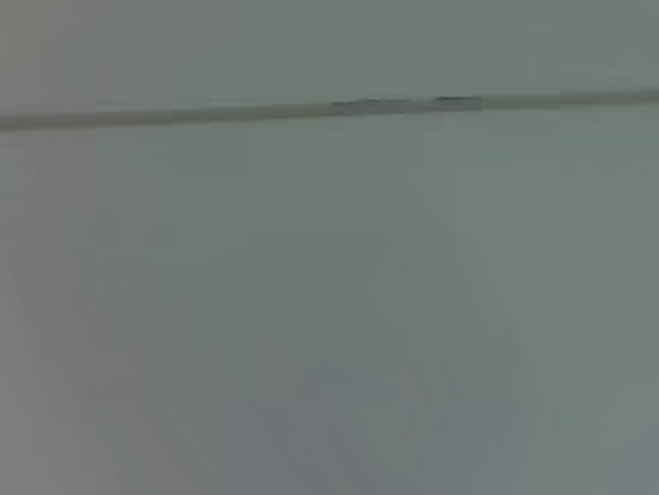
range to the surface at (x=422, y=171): 34.6 cm
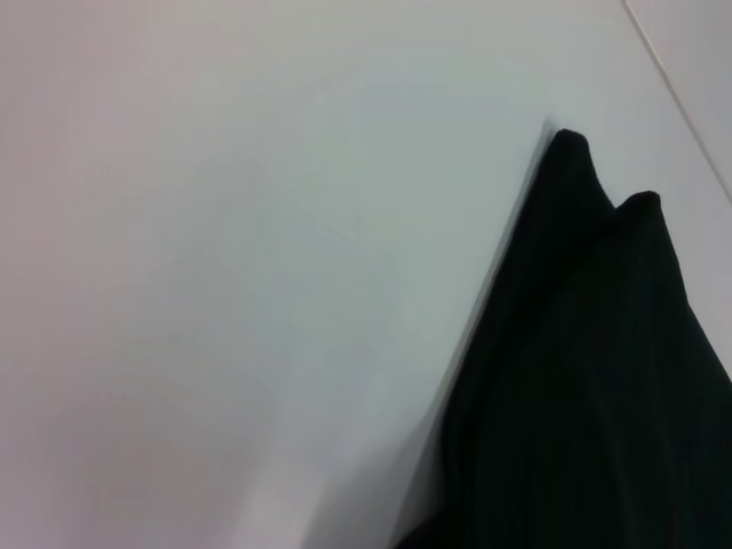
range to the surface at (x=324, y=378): 18.3 cm
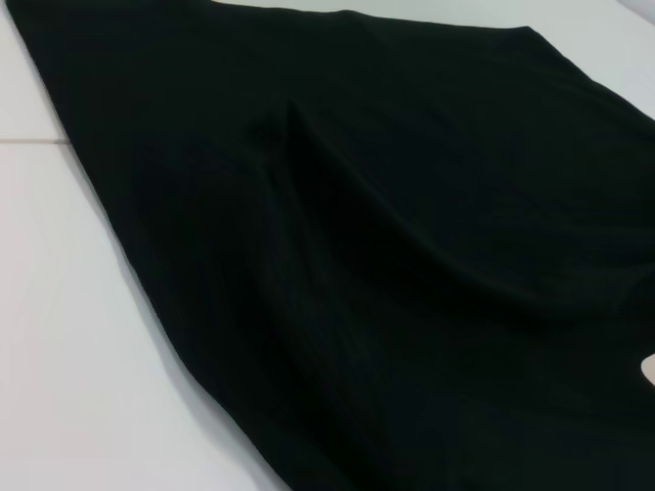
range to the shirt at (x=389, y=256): 31.7 cm
